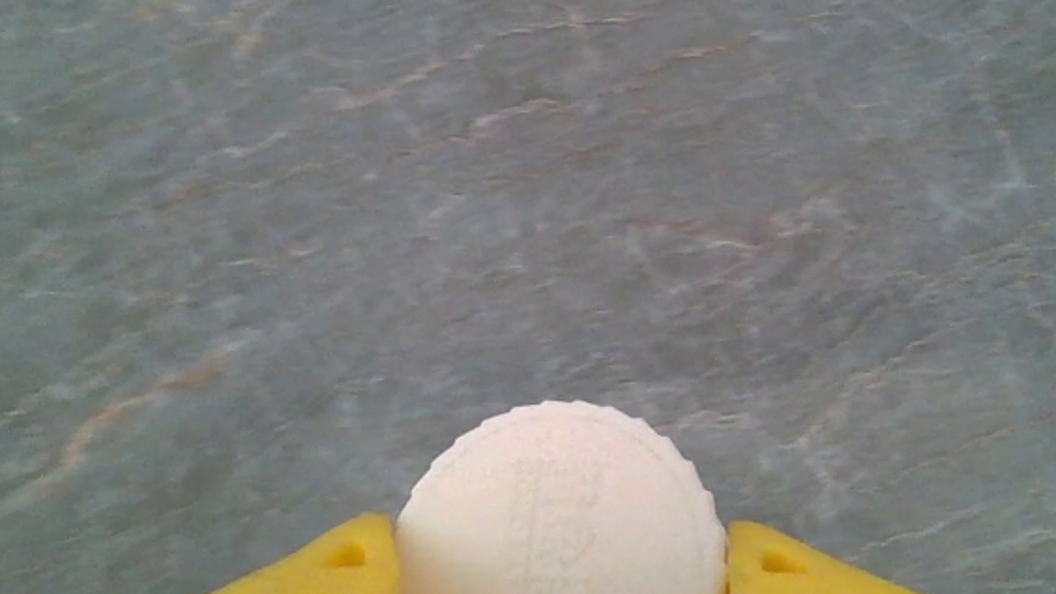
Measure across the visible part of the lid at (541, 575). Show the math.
Real span ≈ 3.5 cm
Edges: (401, 575), (725, 575)
Apparent span = 725 − 401 = 324 px
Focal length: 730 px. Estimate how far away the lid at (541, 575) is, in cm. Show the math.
Distance from the camera = focal length × real span / apparent span = 730 × 3.5 / 324 = 7.9 cm
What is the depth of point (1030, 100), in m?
0.264
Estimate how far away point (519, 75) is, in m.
0.316
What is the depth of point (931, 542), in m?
0.227
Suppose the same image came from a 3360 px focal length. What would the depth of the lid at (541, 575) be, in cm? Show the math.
Distance from the camera = focal length × real span / apparent span = 3360 × 3.5 / 324 = 36.3 cm
